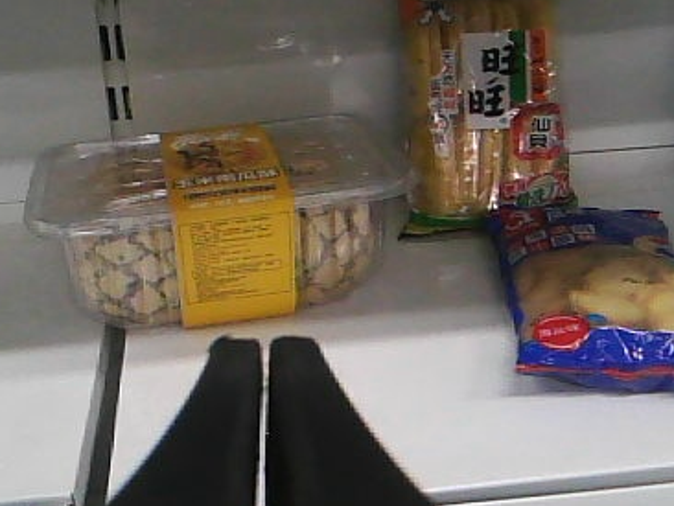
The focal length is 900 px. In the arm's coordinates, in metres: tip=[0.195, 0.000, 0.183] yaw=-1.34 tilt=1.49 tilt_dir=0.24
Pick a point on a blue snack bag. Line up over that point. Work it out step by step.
Blue snack bag: at (615, 315)
Going straight down, the gripper lands: below the picture
Gap right in the picture ~ 0.171 m
Gap up in the picture ~ 0.307 m
Picture right, in the arm's axes = (cos(yaw), sin(yaw)) = (cos(-1.34), sin(-1.34)) = (0.229, -0.973)
Picture up, in the arm's axes = (-sin(yaw), cos(yaw)) = (0.973, 0.229)
Move = gap right * picture right + gap up * picture up = 0.171 * (0.229, -0.973) + 0.307 * (0.973, 0.229) = (0.338, -0.096) m
Target = tip + move = (0.195, 0.000) + (0.338, -0.096) = (0.533, -0.096) m
Distance to move = sqrt(0.338**2 + (-0.096)**2) = 0.351 m
Lined up to begin with (within 0.02 m)? 0.351 >= 0.02, so no
